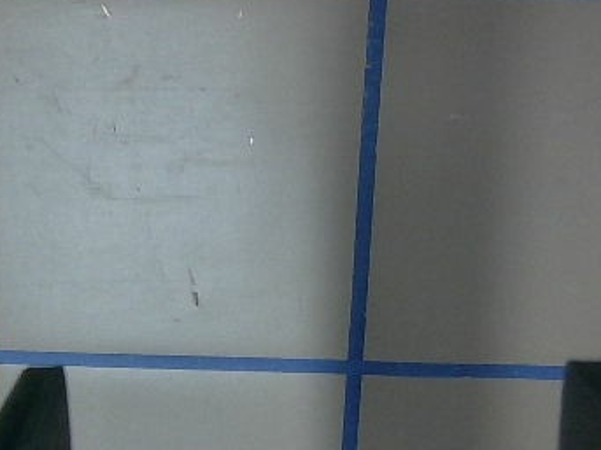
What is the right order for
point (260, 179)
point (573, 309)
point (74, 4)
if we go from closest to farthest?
1. point (74, 4)
2. point (260, 179)
3. point (573, 309)

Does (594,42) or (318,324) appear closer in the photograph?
(594,42)

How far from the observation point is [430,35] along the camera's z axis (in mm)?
469

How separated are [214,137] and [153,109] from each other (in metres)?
0.04

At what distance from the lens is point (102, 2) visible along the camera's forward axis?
0.46m

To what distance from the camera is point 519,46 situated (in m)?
0.47

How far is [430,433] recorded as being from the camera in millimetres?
556

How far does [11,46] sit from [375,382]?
309 mm

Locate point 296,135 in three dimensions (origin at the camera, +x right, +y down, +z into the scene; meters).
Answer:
(-0.002, -0.053, 0.487)

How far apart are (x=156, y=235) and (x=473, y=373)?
0.730 ft

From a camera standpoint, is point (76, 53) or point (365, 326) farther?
point (365, 326)

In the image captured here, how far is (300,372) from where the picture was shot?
53.9 cm

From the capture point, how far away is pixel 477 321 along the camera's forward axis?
1.738 ft

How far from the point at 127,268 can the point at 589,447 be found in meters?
0.41

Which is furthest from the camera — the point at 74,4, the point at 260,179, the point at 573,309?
the point at 573,309

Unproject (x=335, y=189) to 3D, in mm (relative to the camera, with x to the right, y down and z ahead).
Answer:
(21, -21, 499)

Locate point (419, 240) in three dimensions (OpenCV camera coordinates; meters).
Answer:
(0.073, 0.009, 0.511)

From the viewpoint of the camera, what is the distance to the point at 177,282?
0.52 metres

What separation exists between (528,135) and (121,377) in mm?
298

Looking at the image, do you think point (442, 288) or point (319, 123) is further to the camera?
point (442, 288)

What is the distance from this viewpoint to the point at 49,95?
47.5 centimetres

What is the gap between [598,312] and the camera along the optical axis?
52.9cm

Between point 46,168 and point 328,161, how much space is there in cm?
17.1
